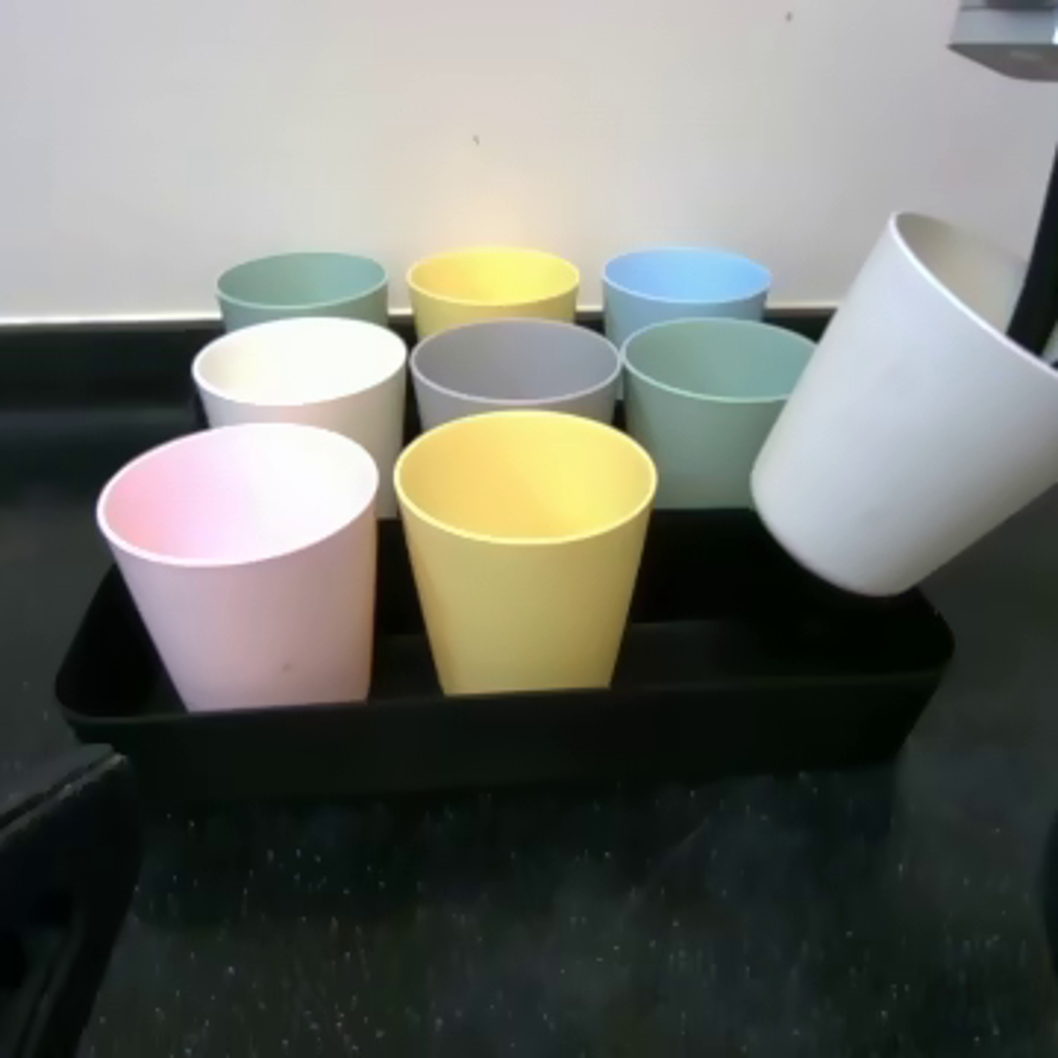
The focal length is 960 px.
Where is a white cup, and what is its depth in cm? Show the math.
Pixel: (915, 415)
Edge pixels: (814, 357), (1047, 488)
Size in pixels = √((1047 - 814)² + (488 - 357)²) = 267 px
Real size ≈ 6.4 cm
Distance = focal length · real size / size in pixels = 960 · 6.4 / 267 = 23.0 cm
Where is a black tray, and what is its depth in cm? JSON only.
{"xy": [506, 739], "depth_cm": 27.8}
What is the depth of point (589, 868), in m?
0.269
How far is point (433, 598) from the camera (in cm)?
27.7
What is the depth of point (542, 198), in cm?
46.7
